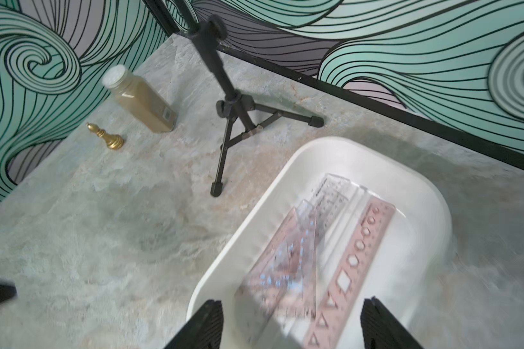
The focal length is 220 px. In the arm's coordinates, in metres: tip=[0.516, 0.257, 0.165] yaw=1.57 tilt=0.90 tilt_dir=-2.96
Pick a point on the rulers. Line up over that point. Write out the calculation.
Rulers: at (352, 264)
Spot straight below the gripper: (320, 298)
Offset right in the picture ≈ 0.038 m
Offset up in the picture ≈ 0.034 m
Picture right, in the arm's axes = (cos(yaw), sin(yaw)) = (cos(1.57), sin(1.57)) = (0.001, 1.000)
Picture up, in the arm's axes = (-sin(yaw), cos(yaw)) = (-1.000, 0.001)
Move = offset right × picture right + offset up × picture up = 0.038 × (0.001, 1.000) + 0.034 × (-1.000, 0.001) = (-0.034, 0.038) m
Target = tip + move = (0.516, 0.257) + (-0.034, 0.038) = (0.482, 0.295) m
Length of the move = √((-0.034)² + 0.038²) = 0.051 m
Lined up already (within 0.02 m)? 0.051 ≥ 0.02, so no
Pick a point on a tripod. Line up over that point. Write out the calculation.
Tripod: at (231, 107)
Spot straight below the gripper: (320, 298)
Offset right in the picture ≈ -0.103 m
Offset up in the picture ≈ 0.217 m
Picture right, in the arm's axes = (cos(yaw), sin(yaw)) = (cos(1.57), sin(1.57)) = (0.001, 1.000)
Picture up, in the arm's axes = (-sin(yaw), cos(yaw)) = (-1.000, 0.001)
Move = offset right × picture right + offset up × picture up = -0.103 × (0.001, 1.000) + 0.217 × (-1.000, 0.001) = (-0.217, -0.103) m
Target = tip + move = (0.516, 0.257) + (-0.217, -0.103) = (0.299, 0.154) m
Length of the move = √((-0.217)² + (-0.103)²) = 0.240 m
Lined up already (within 0.02 m)? 0.240 ≥ 0.02, so no
